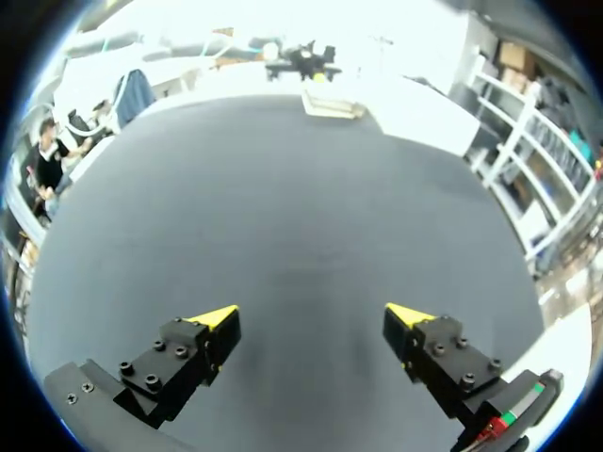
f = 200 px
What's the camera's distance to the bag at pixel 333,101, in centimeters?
about 46.4 cm
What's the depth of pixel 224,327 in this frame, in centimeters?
about 9.1 cm
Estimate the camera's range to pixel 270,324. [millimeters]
about 181 mm
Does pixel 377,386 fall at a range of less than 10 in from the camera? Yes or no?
yes
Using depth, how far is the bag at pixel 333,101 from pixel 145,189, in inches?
about 19.8 in
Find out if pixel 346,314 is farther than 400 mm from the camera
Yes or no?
no
